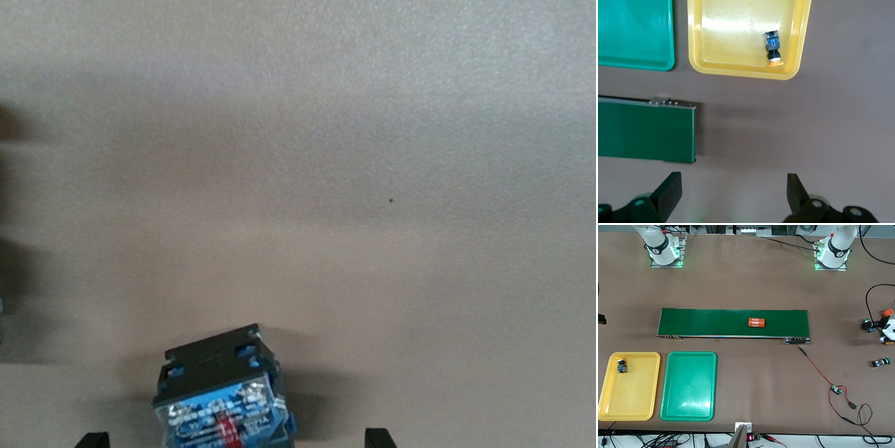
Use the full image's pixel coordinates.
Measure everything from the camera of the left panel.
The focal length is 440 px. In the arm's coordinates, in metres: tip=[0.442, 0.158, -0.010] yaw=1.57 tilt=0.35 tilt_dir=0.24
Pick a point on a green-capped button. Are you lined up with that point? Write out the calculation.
Green-capped button: pixel (232, 423)
Where the gripper would land: (239, 440)
Gap right in the image ≈ -0.002 m
Gap up in the image ≈ 0.033 m
Image right, in the arm's axes = (cos(yaw), sin(yaw)) = (cos(1.57), sin(1.57)) = (0.001, 1.000)
Image up, in the arm's axes = (-sin(yaw), cos(yaw)) = (-1.000, 0.001)
Move = gap right * image right + gap up * image up = -0.002 * (0.001, 1.000) + 0.033 * (-1.000, 0.001) = (-0.033, -0.002) m
Target = tip + move = (0.442, 0.158) + (-0.033, -0.002) = (0.409, 0.156) m
Length of the move = sqrt((-0.033)^2 + (-0.002)^2) = 0.033 m
Lined up (within 0.02 m)? 0.033 >= 0.02, so no
